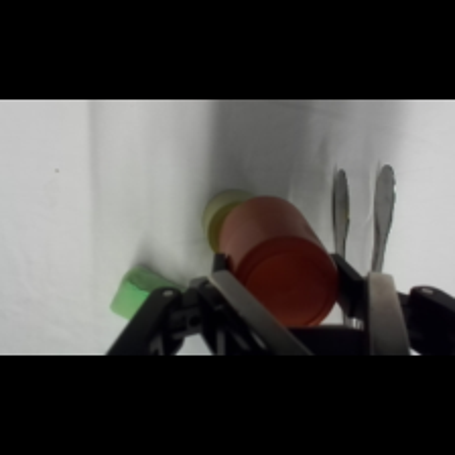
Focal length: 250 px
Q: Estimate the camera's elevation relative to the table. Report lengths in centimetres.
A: about 30 centimeters
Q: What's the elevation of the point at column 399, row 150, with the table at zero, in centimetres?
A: about 0 centimeters
